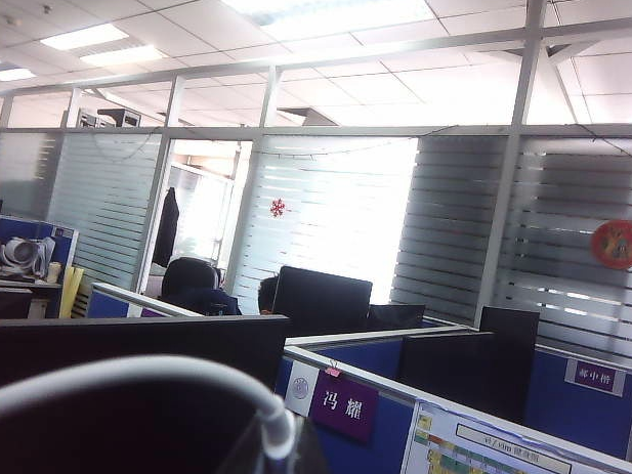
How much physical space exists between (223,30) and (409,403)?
282.5 centimetres

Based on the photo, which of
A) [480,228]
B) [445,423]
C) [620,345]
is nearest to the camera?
[445,423]

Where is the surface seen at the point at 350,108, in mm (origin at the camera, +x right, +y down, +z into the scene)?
(270, -1001, 3602)

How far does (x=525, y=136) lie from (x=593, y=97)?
1268mm

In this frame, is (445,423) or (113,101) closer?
(445,423)

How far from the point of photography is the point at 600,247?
1601mm

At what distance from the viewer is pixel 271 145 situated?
257.2 centimetres

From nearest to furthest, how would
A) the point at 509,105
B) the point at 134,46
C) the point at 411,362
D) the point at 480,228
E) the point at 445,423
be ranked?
the point at 445,423 < the point at 411,362 < the point at 480,228 < the point at 509,105 < the point at 134,46

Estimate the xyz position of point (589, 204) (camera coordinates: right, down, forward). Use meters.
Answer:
(0.969, -0.116, 1.637)

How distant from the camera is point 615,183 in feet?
5.25

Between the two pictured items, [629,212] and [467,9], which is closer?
[629,212]

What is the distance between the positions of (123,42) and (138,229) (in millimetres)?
1422

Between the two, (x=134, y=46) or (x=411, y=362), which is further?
(x=134, y=46)

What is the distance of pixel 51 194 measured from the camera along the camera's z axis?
3.91 m

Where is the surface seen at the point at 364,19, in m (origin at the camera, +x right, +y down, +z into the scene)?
(0.258, -1.160, 2.491)

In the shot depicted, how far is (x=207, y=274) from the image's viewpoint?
309.4cm

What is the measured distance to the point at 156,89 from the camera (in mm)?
3765

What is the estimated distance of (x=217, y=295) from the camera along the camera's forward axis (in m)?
2.29

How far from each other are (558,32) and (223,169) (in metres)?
2.38

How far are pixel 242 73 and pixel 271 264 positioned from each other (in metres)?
1.21

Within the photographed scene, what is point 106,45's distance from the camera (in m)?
3.58

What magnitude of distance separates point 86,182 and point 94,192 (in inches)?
6.18

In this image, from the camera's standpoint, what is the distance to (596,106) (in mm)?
2790
